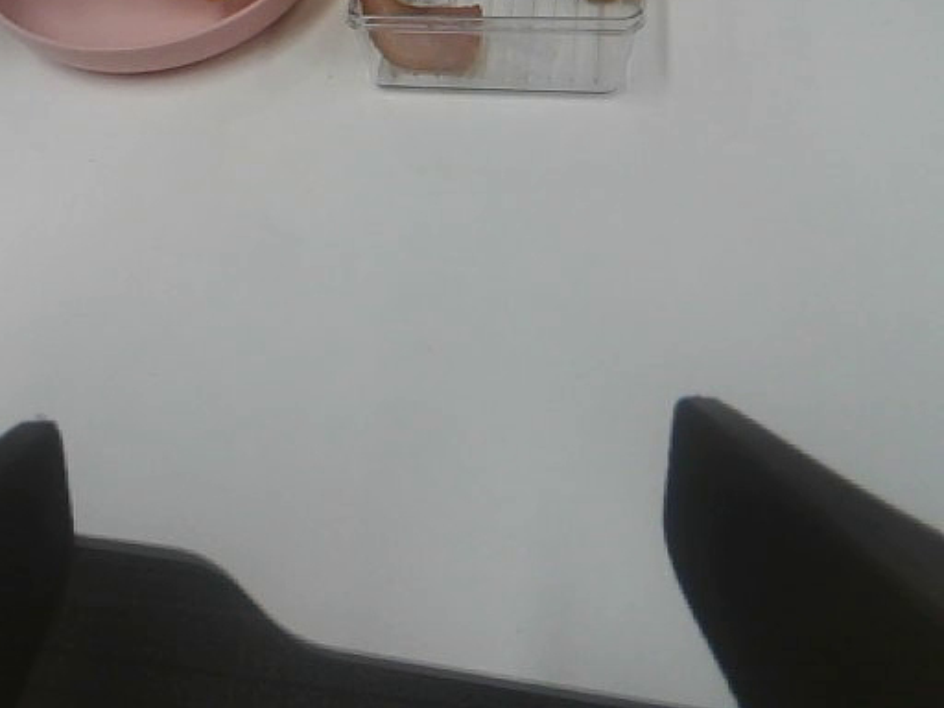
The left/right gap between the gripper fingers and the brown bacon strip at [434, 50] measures 4.4 cm to the right.
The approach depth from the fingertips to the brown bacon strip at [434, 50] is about 33.4 cm.
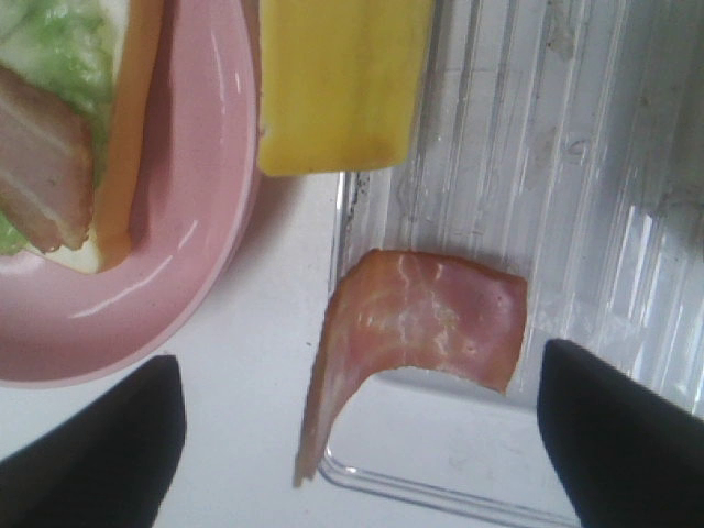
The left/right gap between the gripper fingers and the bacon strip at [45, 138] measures 9.2 cm to the left.
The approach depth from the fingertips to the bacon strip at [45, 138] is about 7.1 cm.
